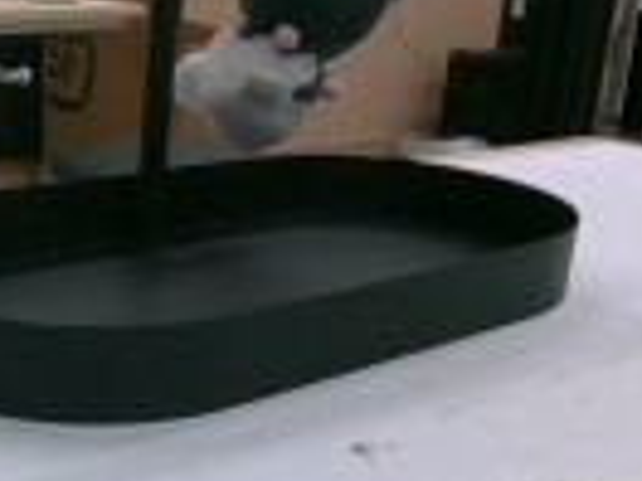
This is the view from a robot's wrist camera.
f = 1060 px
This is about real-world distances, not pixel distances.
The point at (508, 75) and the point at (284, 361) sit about 312.4 centimeters from each other.
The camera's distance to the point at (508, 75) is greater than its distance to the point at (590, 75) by 175.0 centimeters.
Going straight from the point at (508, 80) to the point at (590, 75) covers 176.7 centimeters.
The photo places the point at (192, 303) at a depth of 39.6 centimeters.
